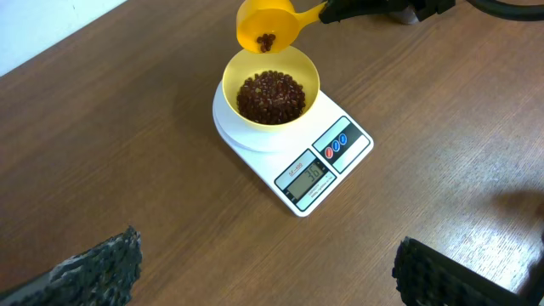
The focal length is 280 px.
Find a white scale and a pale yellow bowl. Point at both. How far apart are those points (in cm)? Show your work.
White scale: pixel (303, 157), depth ~ 37.4 cm
Pale yellow bowl: pixel (290, 62), depth ~ 37.5 cm
Offset across the image ~ 13.1 cm
Depth offset = 37.5 - 37.4 = 0.1 cm
Distance = sqrt(offset across the image**2 + depth offset**2) = sqrt(13.1**2 + 0.1**2) = 13.1 cm
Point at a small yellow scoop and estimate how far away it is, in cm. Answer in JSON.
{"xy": [265, 16], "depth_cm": 26.2}
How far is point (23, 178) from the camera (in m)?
0.384
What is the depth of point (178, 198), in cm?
37.7
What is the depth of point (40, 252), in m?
0.352
